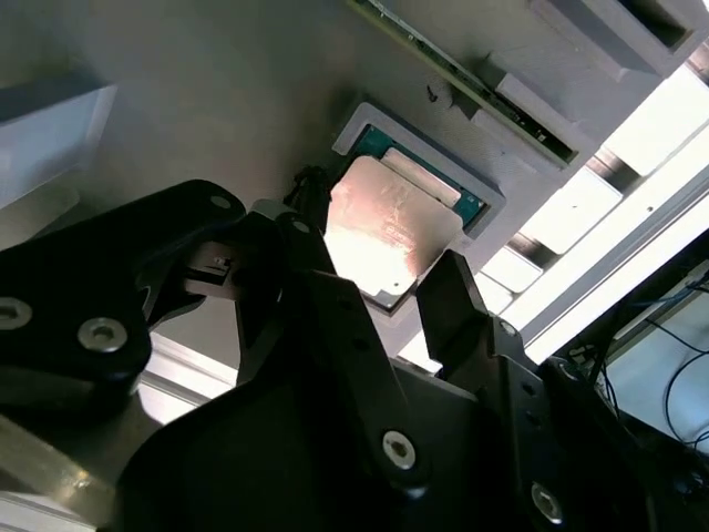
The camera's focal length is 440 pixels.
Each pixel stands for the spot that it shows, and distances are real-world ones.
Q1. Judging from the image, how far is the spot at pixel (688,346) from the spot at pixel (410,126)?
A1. The 3D distance between the spot at pixel (688,346) and the spot at pixel (410,126) comes to 130.0 cm.

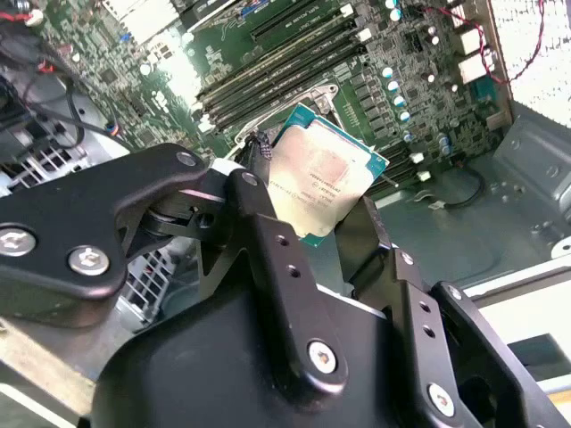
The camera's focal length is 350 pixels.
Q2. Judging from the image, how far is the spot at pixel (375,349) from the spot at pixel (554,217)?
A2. The 3D distance between the spot at pixel (375,349) and the spot at pixel (554,217) comes to 19.0 cm.

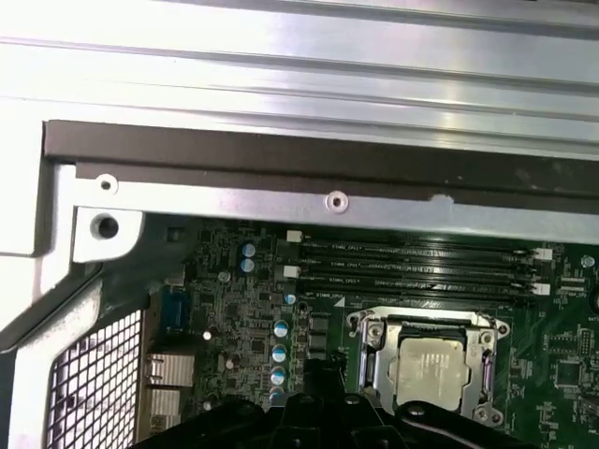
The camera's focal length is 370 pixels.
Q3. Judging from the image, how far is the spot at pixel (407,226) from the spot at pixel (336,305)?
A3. The 3D distance between the spot at pixel (407,226) and the spot at pixel (336,305) comes to 15.8 cm.

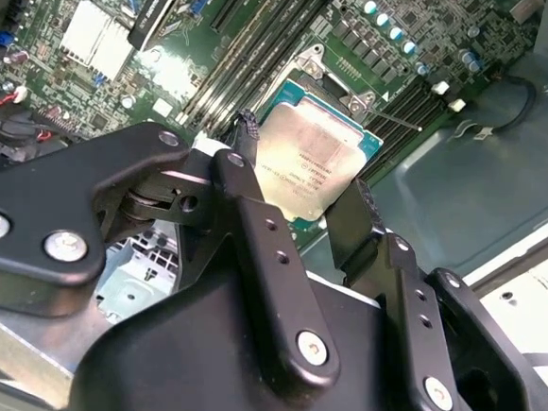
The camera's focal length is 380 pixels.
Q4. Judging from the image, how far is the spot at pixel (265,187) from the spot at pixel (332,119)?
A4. The 3D distance between the spot at pixel (265,187) and the spot at pixel (332,119) comes to 3.8 cm.

